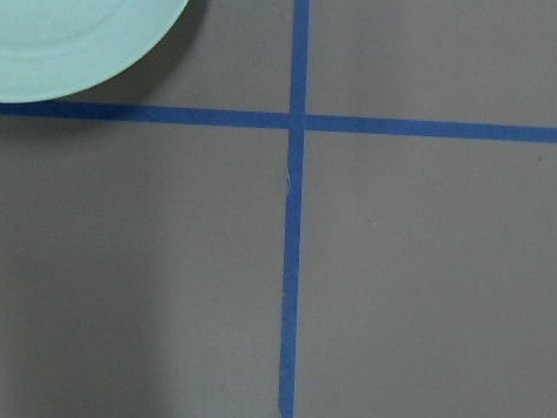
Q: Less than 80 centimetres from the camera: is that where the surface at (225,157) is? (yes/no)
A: yes
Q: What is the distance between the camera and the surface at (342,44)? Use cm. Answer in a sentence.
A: The image puts the surface at (342,44) at a depth of 34.6 centimetres.
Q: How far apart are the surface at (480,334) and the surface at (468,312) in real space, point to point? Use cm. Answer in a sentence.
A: A straight line from the surface at (480,334) to the surface at (468,312) would be 1.7 centimetres long.
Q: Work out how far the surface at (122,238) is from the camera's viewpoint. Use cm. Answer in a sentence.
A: The distance from the camera to the surface at (122,238) is 34.0 centimetres.
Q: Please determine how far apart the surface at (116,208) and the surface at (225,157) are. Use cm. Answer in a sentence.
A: The distance from the surface at (116,208) to the surface at (225,157) is 7.5 centimetres.
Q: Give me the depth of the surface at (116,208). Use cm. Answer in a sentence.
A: The surface at (116,208) lies at roughly 33.9 centimetres from the camera.
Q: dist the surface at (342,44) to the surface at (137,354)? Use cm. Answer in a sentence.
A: In the real scene, the surface at (342,44) and the surface at (137,354) are separated by 23.7 centimetres, point to point.
